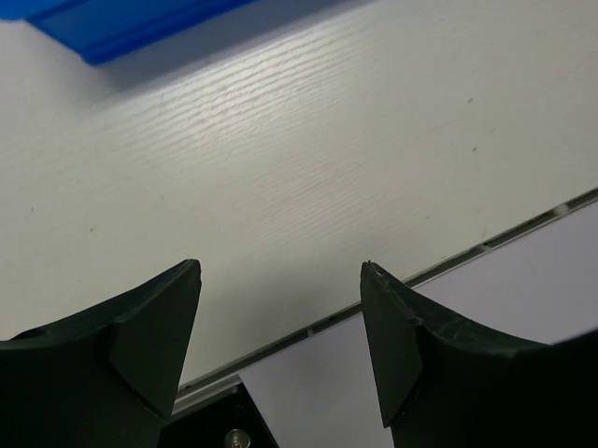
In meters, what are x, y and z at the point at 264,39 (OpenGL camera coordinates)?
(-0.018, 0.128, -0.248)

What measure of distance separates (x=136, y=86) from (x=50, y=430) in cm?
23.3

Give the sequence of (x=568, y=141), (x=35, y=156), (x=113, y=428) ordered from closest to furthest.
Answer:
1. (x=113, y=428)
2. (x=35, y=156)
3. (x=568, y=141)

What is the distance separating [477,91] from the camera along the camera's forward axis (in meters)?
0.261

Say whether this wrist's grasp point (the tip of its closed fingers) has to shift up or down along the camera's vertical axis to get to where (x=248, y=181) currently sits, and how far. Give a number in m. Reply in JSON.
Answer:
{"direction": "up", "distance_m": 0.049}

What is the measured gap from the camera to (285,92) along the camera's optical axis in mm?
254

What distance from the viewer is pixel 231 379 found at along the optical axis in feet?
0.915

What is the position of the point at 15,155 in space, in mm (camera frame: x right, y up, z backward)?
(-189, 49, -248)

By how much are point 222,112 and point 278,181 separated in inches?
2.41

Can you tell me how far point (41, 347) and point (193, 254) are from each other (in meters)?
0.209

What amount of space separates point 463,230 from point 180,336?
22.7cm

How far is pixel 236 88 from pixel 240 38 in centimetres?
3.3

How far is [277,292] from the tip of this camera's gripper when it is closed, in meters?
0.127

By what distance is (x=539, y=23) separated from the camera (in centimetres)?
25.8

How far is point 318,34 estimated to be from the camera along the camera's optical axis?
24.9 centimetres

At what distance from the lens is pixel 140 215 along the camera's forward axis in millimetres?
259

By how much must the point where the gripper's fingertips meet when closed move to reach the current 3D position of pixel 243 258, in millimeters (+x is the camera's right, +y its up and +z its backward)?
(-30, -5, -118)

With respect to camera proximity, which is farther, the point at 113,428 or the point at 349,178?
the point at 349,178

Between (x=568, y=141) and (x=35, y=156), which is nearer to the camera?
(x=35, y=156)

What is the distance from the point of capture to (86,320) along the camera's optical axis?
84 millimetres

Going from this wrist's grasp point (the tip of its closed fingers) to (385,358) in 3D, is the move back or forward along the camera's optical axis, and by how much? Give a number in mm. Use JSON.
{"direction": "back", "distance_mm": 42}

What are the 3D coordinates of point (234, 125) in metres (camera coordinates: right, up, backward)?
(-0.040, 0.071, -0.254)

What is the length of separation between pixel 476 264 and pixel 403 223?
0.066 meters

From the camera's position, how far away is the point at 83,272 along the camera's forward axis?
26.2 cm

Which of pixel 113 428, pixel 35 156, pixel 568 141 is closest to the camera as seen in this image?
pixel 113 428

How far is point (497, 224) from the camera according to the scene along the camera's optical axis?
0.904 feet
